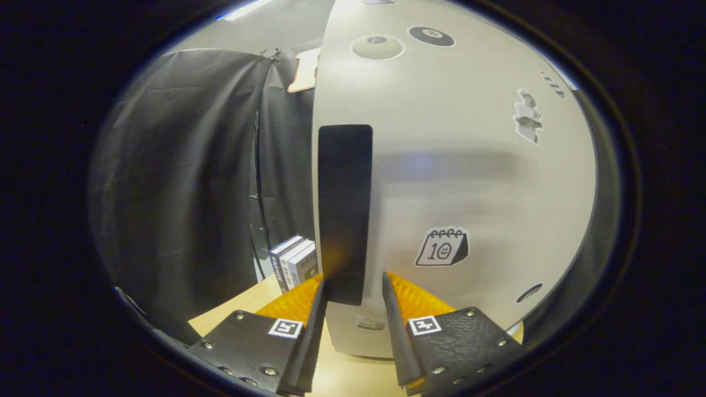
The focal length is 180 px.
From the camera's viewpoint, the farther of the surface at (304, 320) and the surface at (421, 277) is the surface at (421, 277).
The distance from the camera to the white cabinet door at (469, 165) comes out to 10.0 cm.
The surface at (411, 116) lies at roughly 9.9 cm from the camera.
